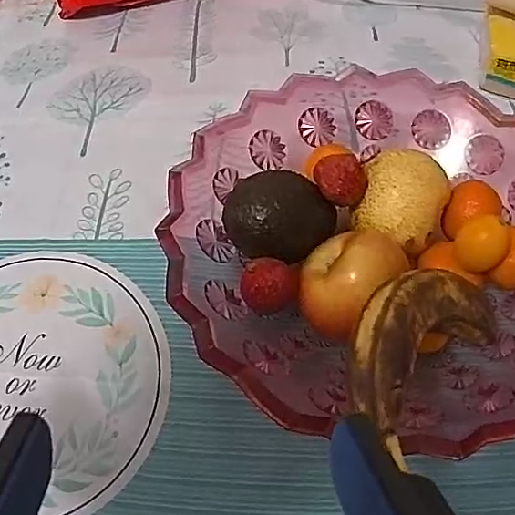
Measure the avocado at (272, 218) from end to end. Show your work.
Physical size ≈ 5.8 cm
Edges: (238, 248), (313, 184)
Size in the image = √((313 - 238)² + (248 - 184)²) = 99 px
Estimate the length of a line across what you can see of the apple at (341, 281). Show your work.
Physical size ≈ 6.4 cm
Edges: (307, 321), (383, 233)
Size in the image = √((383 - 307)² + (321 - 233)²) = 116 px
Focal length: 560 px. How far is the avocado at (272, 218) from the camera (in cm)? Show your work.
Depth = focal length × physical size / size in the image = 560 × 5.8 / 99 = 32.8 cm
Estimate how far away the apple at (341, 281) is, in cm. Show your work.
Depth = focal length × physical size / size in the image = 560 × 6.4 / 116 = 30.9 cm
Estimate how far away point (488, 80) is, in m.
0.434
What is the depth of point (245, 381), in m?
0.259
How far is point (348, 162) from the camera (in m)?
0.311
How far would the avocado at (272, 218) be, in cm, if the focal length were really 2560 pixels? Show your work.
Depth = focal length × physical size / size in the image = 2560 × 5.8 / 99 = 150.0 cm
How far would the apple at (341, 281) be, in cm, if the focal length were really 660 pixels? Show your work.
Depth = focal length × physical size / size in the image = 660 × 6.4 / 116 = 36.4 cm
